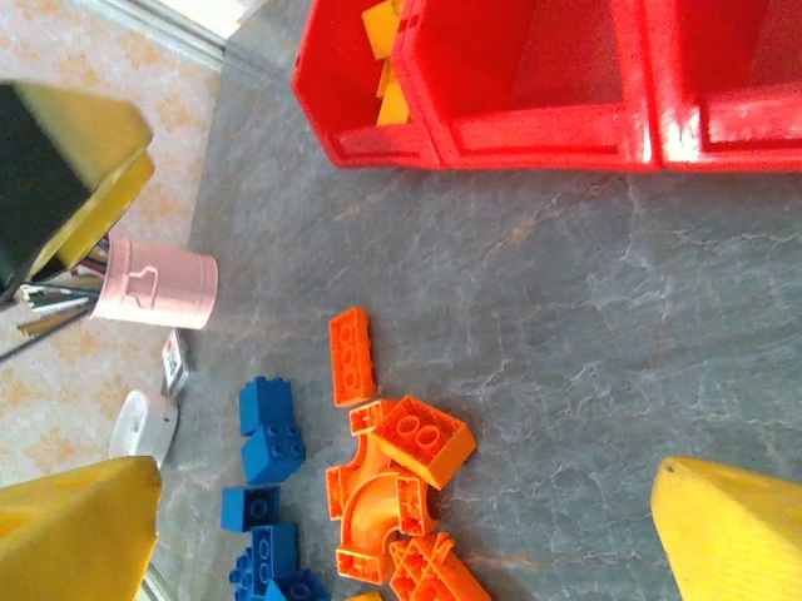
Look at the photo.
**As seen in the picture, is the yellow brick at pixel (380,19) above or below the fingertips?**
Above.

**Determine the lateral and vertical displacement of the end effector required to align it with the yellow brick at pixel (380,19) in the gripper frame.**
0.7 in left, 3.8 in up.

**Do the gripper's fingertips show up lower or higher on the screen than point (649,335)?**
Lower.

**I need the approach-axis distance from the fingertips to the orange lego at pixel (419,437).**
5.3 in.

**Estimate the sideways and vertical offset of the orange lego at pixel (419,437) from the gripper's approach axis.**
0.3 in right, 4.4 in down.

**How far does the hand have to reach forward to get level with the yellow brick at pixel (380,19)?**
12.5 in.

